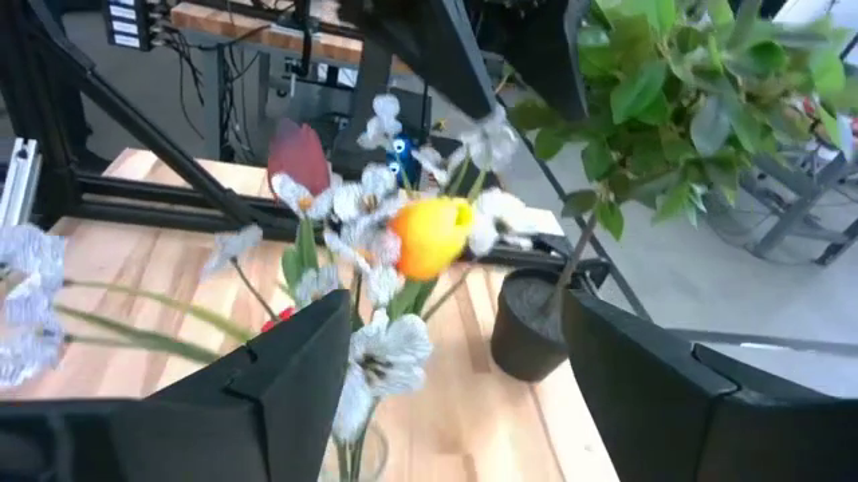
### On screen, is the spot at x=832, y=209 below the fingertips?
No.

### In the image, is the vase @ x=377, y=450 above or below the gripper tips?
Below.

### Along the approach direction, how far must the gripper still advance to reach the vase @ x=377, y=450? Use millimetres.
223mm.

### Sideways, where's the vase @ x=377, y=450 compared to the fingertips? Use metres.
0.059m to the left.

